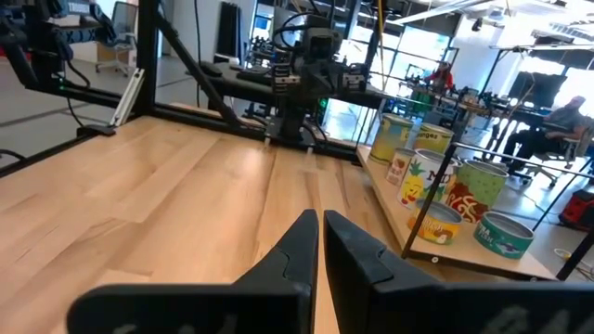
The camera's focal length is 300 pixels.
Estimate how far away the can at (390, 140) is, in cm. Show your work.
Real span ≈ 9.8 cm
Edge pixels: (382, 162), (399, 117)
Span in the image = sqrt((399 - 382)^2 + (162 - 117)^2) = 48 px
Depth = focal length * real span / span in the image = 300 * 9.8 / 48 = 61.2 cm
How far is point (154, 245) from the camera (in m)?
0.335
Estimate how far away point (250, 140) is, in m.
0.731
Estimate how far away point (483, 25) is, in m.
3.986
